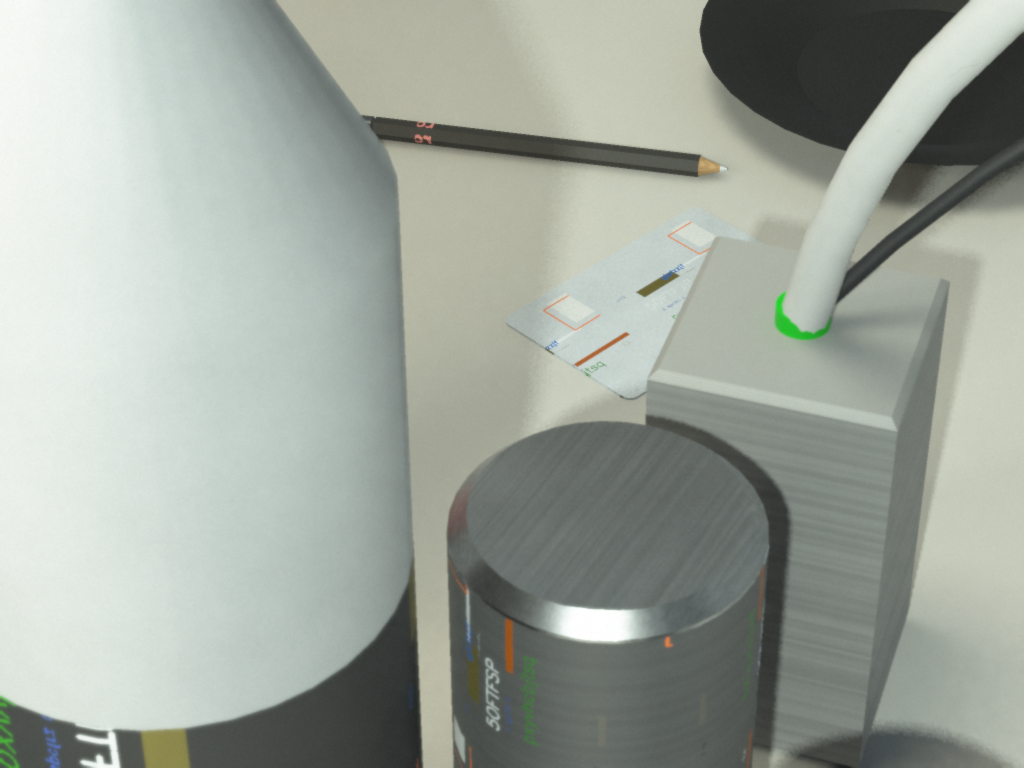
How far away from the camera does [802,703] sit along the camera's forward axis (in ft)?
2.03

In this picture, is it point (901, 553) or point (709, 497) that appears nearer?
point (709, 497)

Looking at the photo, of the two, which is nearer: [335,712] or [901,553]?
[335,712]

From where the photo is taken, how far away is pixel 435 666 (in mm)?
657

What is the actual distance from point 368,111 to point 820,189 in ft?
0.51

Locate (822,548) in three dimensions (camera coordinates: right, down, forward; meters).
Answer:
(0.071, 0.038, 0.586)

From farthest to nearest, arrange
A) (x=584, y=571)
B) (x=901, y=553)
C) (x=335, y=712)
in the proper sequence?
(x=901, y=553) > (x=584, y=571) > (x=335, y=712)

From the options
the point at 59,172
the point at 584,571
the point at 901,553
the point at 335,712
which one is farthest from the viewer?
the point at 901,553

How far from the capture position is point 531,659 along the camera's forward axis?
0.51 m

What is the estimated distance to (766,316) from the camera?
587 mm

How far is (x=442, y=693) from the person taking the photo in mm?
649

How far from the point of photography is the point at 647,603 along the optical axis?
0.50 m

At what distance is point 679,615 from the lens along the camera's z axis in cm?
50.0

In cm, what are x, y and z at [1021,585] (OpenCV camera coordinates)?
(13.6, 5.4, 67.9)

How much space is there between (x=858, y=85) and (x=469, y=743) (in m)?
0.39

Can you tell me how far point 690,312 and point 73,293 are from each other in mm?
236

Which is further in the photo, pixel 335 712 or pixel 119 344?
pixel 335 712

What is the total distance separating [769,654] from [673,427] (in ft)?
0.23

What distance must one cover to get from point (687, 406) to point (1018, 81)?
0.34 meters

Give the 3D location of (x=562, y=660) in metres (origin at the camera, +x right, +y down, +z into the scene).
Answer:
(0.010, 0.055, 0.502)

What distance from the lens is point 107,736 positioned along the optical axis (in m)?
0.43

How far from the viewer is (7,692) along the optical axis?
43.3cm

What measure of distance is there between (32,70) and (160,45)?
0.062 feet
